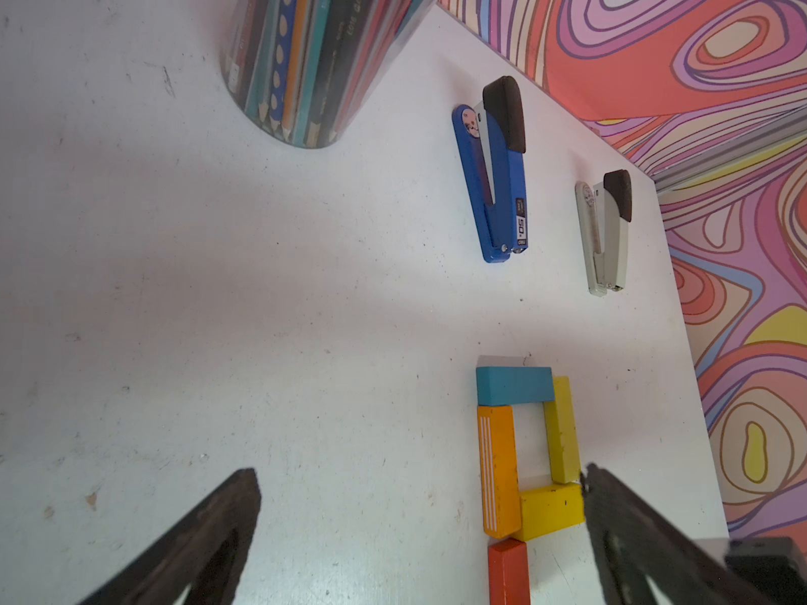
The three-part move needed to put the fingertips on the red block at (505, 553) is 64 millimeters right, 181 millimeters down and 80 millimeters forward.
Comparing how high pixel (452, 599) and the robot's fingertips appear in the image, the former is lower.
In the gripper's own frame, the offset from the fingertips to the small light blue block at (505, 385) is 71 millimeters right, 96 millimeters down and 154 millimeters forward.
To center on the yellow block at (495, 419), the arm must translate right.
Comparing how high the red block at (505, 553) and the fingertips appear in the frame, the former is lower.
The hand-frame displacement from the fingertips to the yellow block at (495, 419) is 60 millimeters right, 111 millimeters down and 135 millimeters forward.
